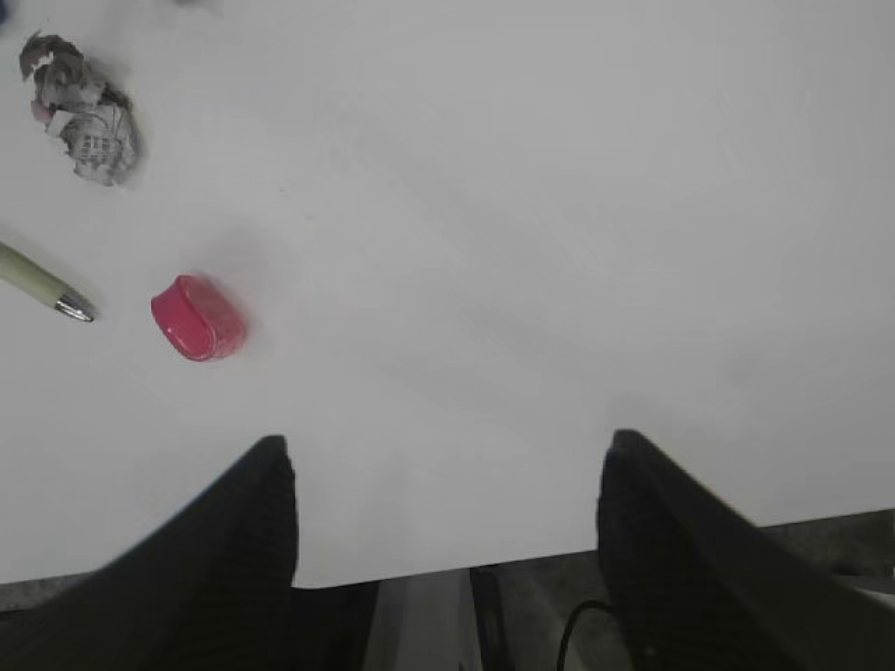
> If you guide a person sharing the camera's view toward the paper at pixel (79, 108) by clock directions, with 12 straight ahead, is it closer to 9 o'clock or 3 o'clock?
9 o'clock
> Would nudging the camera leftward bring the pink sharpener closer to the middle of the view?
yes
